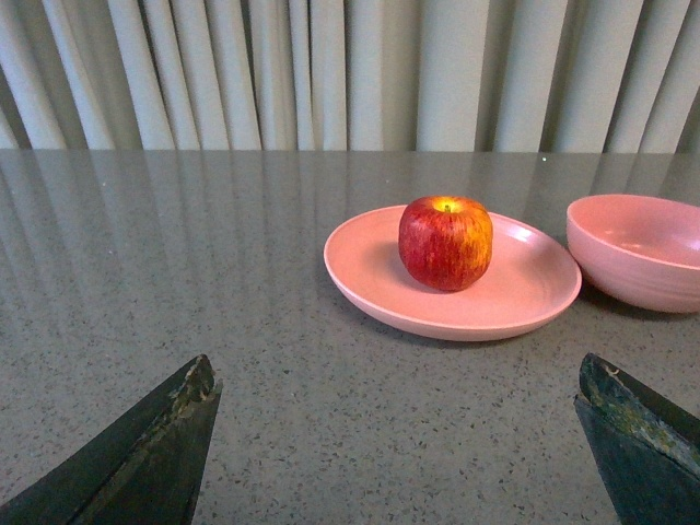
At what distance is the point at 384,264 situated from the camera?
1.202 ft

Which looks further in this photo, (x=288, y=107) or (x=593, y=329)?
(x=288, y=107)

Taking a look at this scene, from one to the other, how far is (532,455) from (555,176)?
498mm

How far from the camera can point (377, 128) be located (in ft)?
2.307

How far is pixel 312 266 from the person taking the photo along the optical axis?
375 mm

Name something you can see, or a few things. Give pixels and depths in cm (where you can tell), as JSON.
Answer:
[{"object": "bowl", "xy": [639, 251]}, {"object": "plate", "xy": [372, 273], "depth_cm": 35.1}]

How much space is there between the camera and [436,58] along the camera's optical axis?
64.8cm

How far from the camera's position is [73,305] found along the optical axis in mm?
322

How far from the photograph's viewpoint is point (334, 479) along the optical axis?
7.90 inches

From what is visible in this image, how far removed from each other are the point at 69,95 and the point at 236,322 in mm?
613

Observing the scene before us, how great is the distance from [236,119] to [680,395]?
65.2 cm

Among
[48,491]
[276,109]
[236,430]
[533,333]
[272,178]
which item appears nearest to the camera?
[48,491]

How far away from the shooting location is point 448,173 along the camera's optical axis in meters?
0.617

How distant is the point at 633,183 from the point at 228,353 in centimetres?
58.4

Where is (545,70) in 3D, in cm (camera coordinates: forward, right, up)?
(64.7, 29.2, 29.6)

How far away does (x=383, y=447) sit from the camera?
0.215m

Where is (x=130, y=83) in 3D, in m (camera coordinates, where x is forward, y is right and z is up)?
(0.657, -0.332, 0.281)

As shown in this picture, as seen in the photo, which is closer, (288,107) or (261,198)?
(261,198)
